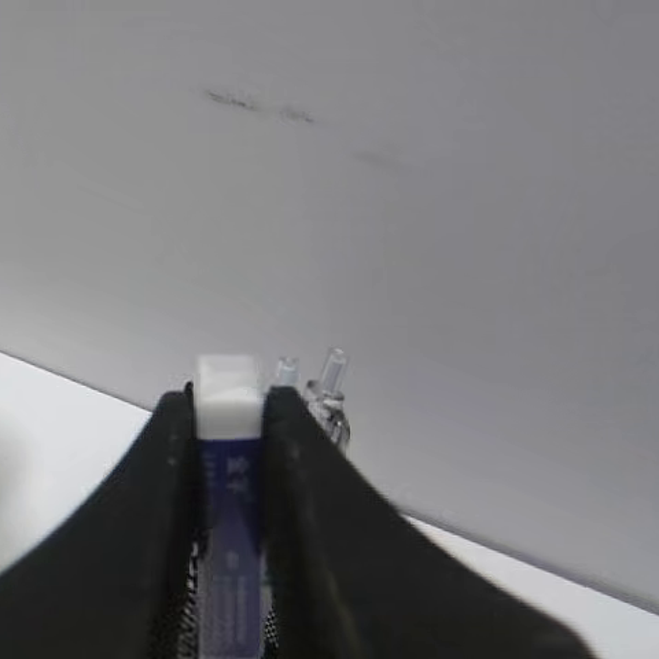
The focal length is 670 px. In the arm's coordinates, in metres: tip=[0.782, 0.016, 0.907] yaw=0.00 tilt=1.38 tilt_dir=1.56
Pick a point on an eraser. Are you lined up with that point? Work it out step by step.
Eraser: pixel (231, 472)
Spot straight below the gripper: (231, 445)
Error right in the image ≈ -0.001 m
Error up in the image ≈ -0.009 m
Image right, in the arm's axes = (cos(yaw), sin(yaw)) = (cos(0.00), sin(0.00)) = (1.000, 0.000)
Image up, in the arm's axes = (-sin(yaw), cos(yaw)) = (0.000, 1.000)
Move = error right × image right + error up × image up = -0.001 × (1.000, 0.000) + (-0.009) × (0.000, 1.000) = (-0.001, -0.009) m
Goal = tip + move = (0.782, 0.016) + (-0.001, -0.009) = (0.781, 0.007) m
Length of the move = √((-0.001)² + (-0.009)²) = 0.009 m
Lined up (within 0.02 m)? 0.009 < 0.02, so yes
